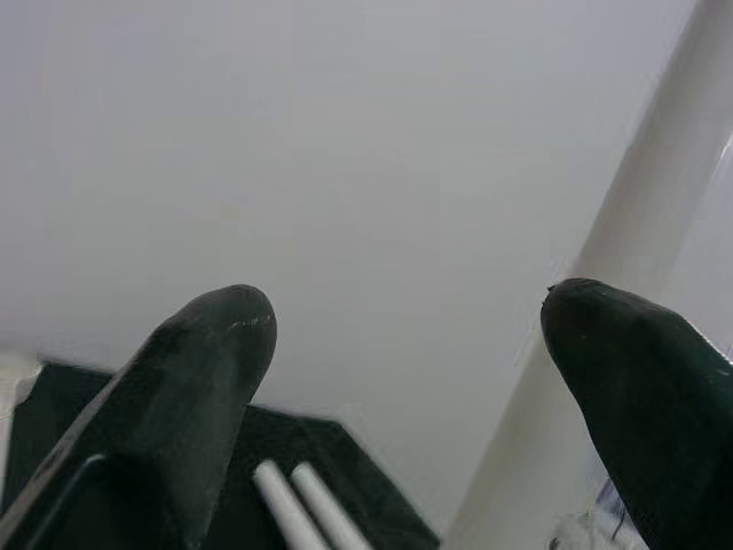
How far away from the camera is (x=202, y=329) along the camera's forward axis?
2.85 inches

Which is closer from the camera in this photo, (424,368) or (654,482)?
(654,482)

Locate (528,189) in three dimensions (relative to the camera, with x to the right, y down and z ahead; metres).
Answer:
(0.258, -0.142, 0.789)

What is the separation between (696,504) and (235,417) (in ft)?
0.23

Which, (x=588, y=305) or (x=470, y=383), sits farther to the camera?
(x=470, y=383)

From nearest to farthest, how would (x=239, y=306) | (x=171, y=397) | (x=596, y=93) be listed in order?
(x=171, y=397) < (x=239, y=306) < (x=596, y=93)

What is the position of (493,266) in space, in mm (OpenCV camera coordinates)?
(202, -13, 807)

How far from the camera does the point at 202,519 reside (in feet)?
0.23

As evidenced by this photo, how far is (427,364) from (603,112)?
1.717 feet

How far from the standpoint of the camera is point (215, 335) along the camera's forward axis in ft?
0.24

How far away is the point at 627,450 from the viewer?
0.07 m

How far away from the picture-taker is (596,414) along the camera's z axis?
84mm

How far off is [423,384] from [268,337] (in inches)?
30.01

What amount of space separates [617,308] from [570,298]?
1.5 centimetres

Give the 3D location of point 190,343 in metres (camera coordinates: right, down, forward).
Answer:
(-0.027, 0.010, 0.069)

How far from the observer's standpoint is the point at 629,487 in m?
0.07

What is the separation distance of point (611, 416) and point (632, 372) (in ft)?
0.03

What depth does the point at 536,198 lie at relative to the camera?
31.41 inches

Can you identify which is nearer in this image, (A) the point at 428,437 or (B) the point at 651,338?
(B) the point at 651,338

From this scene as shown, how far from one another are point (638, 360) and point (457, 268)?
0.72 meters

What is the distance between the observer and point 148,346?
2.73 inches

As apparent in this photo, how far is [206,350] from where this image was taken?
6.9cm

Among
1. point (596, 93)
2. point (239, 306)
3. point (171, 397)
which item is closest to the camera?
point (171, 397)
